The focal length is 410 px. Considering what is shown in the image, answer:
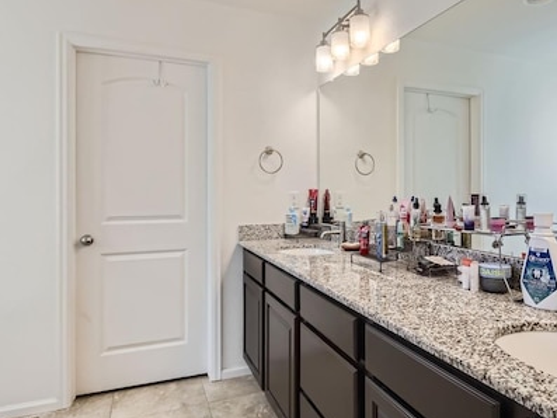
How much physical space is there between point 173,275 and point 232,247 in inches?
15.6

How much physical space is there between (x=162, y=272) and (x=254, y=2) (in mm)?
1769

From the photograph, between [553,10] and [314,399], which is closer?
[553,10]

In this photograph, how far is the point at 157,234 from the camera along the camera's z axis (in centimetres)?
265

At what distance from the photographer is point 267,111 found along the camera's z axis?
8.96 feet

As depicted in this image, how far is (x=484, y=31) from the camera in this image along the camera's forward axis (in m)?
1.53

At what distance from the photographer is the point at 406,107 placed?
80.1 inches

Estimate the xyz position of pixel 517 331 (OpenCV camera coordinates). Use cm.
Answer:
(58, 30, 96)

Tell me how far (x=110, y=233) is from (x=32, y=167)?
0.53m

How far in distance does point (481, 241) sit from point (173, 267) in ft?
6.08

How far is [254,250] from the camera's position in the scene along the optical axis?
2.35 meters

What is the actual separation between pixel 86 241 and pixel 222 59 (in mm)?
1353

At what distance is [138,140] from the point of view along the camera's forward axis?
2585mm

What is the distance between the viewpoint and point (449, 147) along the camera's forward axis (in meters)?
1.77

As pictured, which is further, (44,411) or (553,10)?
(44,411)

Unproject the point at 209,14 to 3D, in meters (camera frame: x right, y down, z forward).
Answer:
(-0.42, -1.22, 2.61)

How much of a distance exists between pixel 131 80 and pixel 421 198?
1.83m

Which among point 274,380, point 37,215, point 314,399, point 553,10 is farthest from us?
point 37,215

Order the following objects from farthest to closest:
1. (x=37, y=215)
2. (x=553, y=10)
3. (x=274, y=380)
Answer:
(x=37, y=215), (x=274, y=380), (x=553, y=10)

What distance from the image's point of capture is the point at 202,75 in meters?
2.67

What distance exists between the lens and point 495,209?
149 centimetres

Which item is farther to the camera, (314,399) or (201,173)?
(201,173)

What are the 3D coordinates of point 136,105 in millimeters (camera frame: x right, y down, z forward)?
(-835, -622, 2578)
